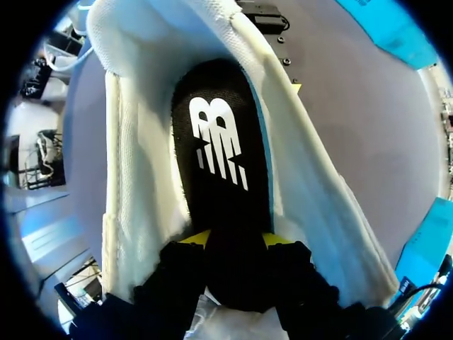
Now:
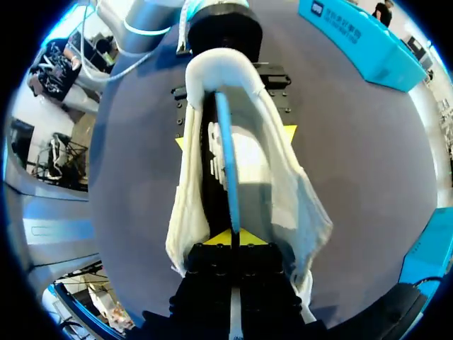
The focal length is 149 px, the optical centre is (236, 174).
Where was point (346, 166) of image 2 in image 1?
[359, 140]
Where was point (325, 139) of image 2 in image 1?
[335, 103]
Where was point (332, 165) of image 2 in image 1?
[343, 137]
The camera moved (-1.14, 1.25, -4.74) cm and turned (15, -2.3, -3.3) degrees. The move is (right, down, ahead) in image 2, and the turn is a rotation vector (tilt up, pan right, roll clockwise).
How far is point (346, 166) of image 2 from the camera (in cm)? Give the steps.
Same point in image 1: (359, 140)
Lens distortion: too large to triangulate
Estimated depth ≈ 16.6 cm
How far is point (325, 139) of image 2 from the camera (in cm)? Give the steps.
Same point in image 1: (335, 103)
Lens distortion: too large to triangulate
Estimated depth ≈ 17.4 cm
